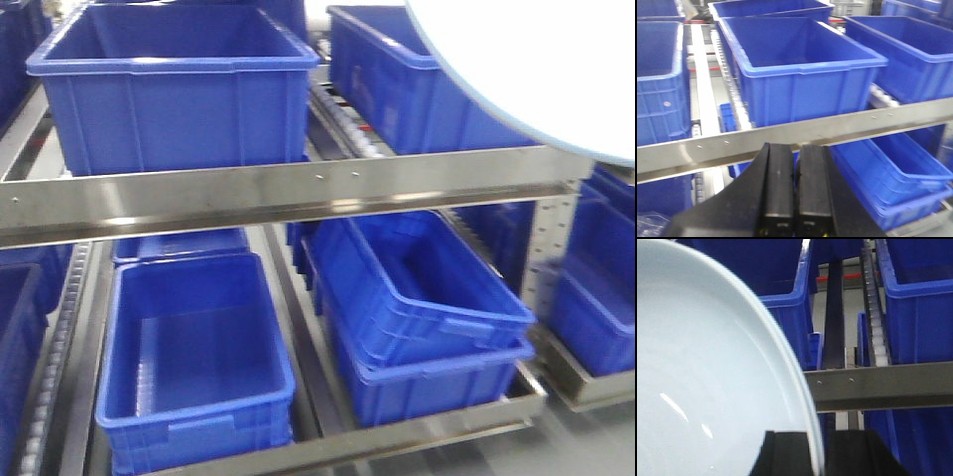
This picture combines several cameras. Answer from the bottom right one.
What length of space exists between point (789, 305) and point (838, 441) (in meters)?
0.578

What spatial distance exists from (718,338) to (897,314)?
552 millimetres

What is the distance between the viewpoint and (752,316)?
14.1 cm

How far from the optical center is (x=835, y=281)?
46.82 inches

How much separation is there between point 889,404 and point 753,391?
0.634 m

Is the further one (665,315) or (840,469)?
(665,315)

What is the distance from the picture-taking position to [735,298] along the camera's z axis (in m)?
0.140

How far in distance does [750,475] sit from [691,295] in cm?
7.9

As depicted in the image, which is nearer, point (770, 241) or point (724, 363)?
point (724, 363)

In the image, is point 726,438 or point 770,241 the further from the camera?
point 770,241

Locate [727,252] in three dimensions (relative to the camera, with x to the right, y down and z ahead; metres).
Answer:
(-0.176, -0.273, 1.046)

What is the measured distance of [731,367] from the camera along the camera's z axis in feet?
0.497

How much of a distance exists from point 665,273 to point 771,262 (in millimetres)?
936

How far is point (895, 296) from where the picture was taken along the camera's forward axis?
0.631 meters

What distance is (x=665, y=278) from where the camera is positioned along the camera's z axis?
155mm

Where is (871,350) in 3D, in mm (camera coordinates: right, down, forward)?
(148, -14, 763)

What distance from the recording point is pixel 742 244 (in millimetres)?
1069

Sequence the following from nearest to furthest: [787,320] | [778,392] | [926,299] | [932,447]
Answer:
1. [778,392]
2. [926,299]
3. [787,320]
4. [932,447]

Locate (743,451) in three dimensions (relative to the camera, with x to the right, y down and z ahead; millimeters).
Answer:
(-19, 34, 149)

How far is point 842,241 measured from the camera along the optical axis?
3.828 feet

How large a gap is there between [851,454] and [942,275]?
94.7 centimetres

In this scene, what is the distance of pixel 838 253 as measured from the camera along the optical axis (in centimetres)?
120.0

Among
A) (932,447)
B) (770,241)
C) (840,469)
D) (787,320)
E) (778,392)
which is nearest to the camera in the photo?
(840,469)
